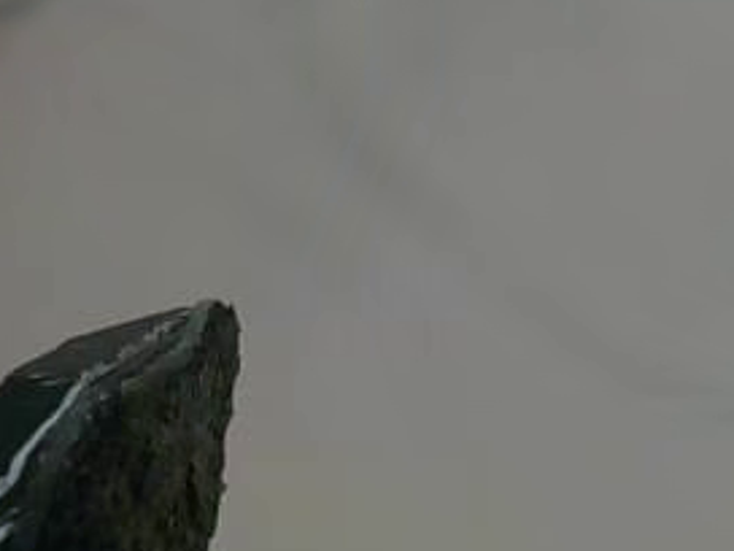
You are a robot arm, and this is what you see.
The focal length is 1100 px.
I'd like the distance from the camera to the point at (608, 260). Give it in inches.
About 18 inches.
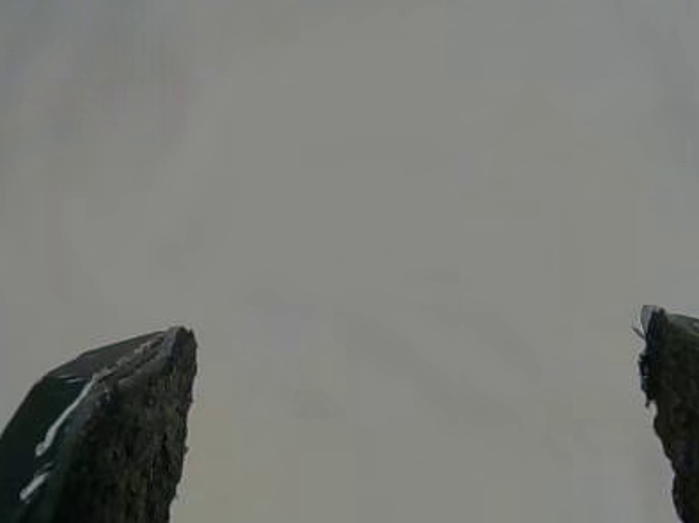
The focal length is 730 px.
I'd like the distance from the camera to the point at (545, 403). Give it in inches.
About 16 inches.
